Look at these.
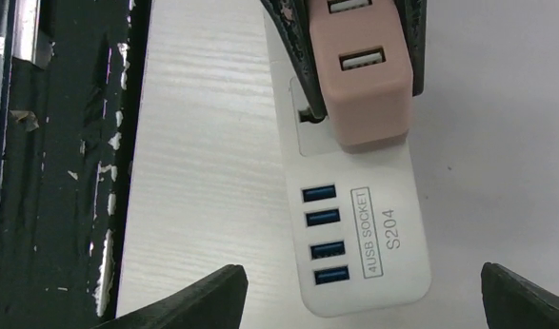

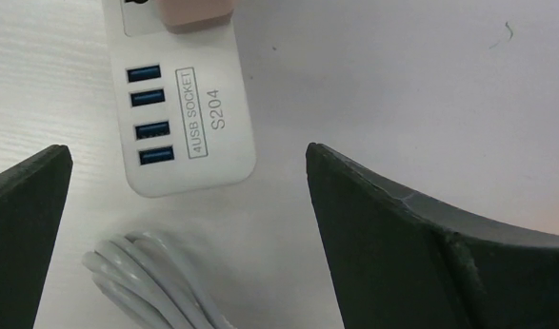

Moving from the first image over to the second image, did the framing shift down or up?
down

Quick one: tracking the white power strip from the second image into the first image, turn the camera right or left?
right

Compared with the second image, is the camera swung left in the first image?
yes

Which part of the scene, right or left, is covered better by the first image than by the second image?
left

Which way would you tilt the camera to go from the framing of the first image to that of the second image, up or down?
down

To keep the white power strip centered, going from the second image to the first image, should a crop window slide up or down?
down

